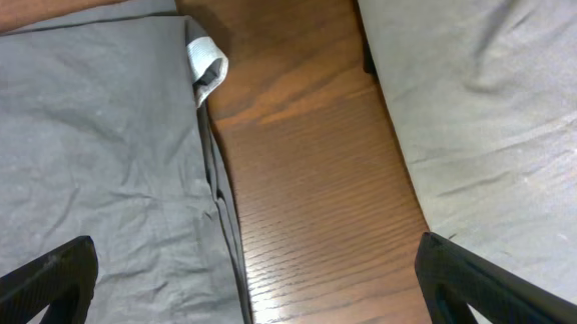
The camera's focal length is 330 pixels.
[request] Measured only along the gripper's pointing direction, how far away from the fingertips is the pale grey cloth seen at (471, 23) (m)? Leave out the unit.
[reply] 0.17
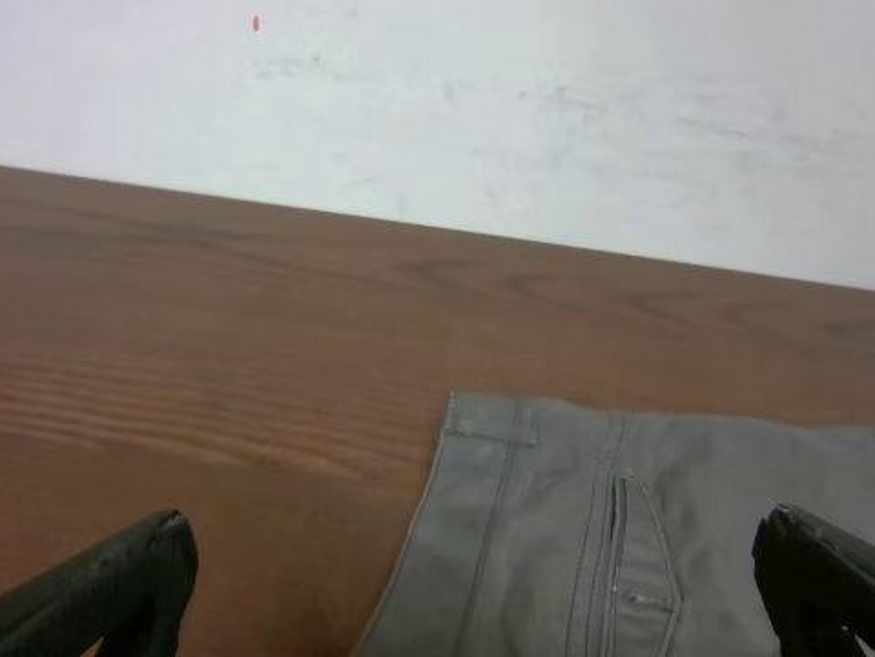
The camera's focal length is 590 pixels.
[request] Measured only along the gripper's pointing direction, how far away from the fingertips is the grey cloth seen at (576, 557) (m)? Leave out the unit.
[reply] 0.15
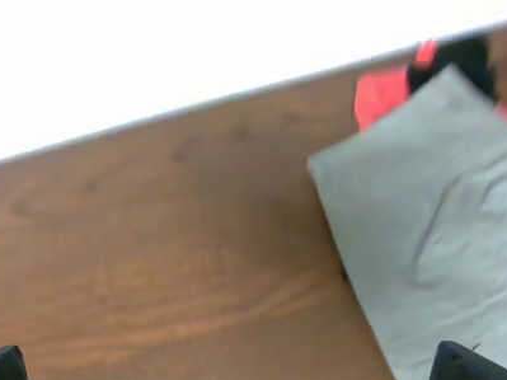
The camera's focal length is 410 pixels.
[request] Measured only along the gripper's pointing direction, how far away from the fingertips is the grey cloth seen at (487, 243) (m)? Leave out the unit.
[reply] 0.30
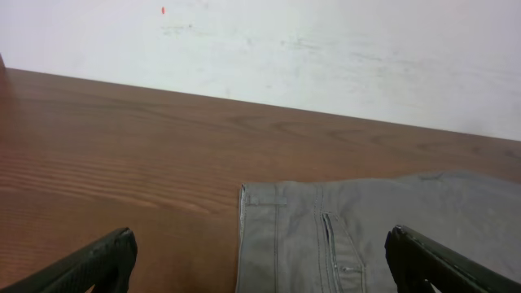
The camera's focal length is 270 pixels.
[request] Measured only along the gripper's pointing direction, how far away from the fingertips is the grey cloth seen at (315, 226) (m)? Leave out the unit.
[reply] 0.18
